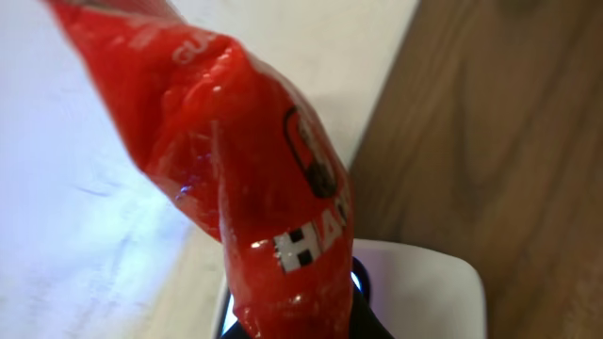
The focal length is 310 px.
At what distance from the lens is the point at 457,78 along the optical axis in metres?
0.221

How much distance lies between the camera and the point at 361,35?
257 mm

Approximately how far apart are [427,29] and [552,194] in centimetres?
17.2

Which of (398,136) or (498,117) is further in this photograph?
(398,136)

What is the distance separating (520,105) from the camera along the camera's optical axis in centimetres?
18.1

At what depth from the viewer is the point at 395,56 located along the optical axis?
27.1 centimetres

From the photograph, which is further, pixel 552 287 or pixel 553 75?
pixel 553 75

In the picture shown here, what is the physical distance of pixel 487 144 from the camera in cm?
18.8

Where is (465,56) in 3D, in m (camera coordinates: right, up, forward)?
(0.119, 0.083, 0.223)

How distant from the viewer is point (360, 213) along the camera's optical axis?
241mm

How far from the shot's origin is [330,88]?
251 millimetres

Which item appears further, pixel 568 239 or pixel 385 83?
pixel 385 83

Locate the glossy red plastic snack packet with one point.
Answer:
(254, 179)

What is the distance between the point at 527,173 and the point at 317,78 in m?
0.156

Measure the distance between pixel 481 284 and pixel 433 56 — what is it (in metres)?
0.176

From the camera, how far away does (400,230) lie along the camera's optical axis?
0.689 ft

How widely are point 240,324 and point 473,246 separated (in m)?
0.158

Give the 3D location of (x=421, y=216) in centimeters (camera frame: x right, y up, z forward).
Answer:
(7.8, -3.1, 20.2)
